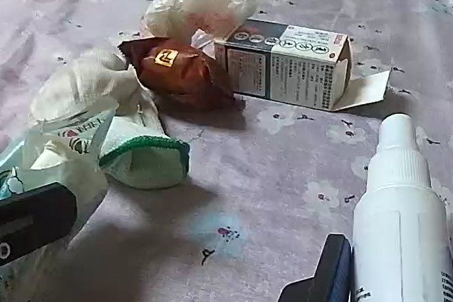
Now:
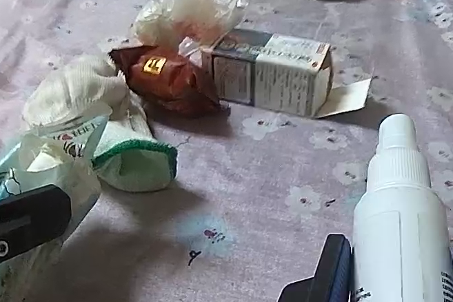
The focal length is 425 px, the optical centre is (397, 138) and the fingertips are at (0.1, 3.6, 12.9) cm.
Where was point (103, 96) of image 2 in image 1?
[112, 91]
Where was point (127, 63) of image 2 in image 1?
[138, 55]
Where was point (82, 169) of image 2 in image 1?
[88, 167]
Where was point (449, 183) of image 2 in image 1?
out of view
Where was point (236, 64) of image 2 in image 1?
[251, 56]
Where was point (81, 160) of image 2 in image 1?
[87, 157]
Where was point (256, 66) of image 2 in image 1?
[272, 58]
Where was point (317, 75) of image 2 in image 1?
[335, 67]
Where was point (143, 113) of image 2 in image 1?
[155, 107]
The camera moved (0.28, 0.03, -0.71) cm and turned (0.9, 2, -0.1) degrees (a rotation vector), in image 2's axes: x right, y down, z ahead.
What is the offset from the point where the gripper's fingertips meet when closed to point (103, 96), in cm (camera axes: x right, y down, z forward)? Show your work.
Same point in image 1: (112, 91)
Lens distortion: too large to triangulate
Depth ~ 17.3 cm
Right of the camera ~ -14.6 cm
Down from the camera ~ -2.1 cm
Offset = (right, down, depth) - fingertips = (-14.6, -2.1, 17.3) - (0.1, 3.6, 12.9) = (-14.7, -5.7, 4.4) cm
If I closed now, would that point be between the fingertips? no
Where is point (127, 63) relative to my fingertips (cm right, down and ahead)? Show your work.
Same point in image 1: (138, 55)
Lens distortion: too large to triangulate
Depth ~ 20.2 cm
Right of the camera ~ -15.2 cm
Down from the camera ~ -4.3 cm
Offset = (right, down, depth) - fingertips = (-15.2, -4.3, 20.2) - (0.1, 3.6, 12.9) = (-15.3, -7.9, 7.3) cm
If I closed now, would that point be between the fingertips? no
